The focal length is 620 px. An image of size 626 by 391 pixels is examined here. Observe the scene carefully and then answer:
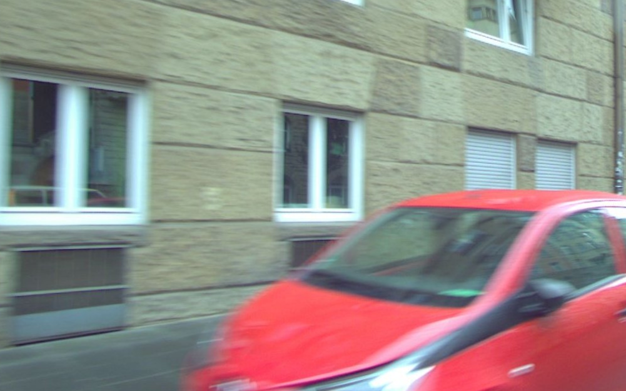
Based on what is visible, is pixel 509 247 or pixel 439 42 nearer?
pixel 509 247

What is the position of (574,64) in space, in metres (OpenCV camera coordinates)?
(4.87, -2.36, 11.14)

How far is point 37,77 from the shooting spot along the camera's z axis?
5914 mm

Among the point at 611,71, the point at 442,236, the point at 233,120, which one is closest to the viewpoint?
the point at 442,236

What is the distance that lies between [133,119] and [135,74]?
1.46ft

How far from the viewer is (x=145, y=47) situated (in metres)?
6.30

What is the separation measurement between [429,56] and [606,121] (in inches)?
205

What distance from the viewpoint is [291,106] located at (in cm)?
759

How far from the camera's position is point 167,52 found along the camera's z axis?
6483mm

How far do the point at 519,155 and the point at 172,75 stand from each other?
20.2ft

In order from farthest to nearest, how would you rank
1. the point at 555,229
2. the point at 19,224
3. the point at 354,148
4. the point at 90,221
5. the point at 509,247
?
the point at 354,148 > the point at 90,221 > the point at 19,224 > the point at 509,247 > the point at 555,229

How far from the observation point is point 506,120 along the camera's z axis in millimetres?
9899

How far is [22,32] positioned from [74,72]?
1.87ft

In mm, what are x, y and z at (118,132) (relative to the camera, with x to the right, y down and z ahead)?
(-2041, -641, 6753)

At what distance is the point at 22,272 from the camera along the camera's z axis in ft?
19.1

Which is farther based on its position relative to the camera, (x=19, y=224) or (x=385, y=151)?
(x=385, y=151)

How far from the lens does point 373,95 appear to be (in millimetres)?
8127

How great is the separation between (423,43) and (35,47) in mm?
5082

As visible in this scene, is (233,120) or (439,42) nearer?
(233,120)

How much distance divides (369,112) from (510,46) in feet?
11.0

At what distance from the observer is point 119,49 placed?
244 inches

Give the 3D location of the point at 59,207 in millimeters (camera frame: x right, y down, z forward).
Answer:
(-2366, 100, 6053)

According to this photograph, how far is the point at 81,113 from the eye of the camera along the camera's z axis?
7.12 m
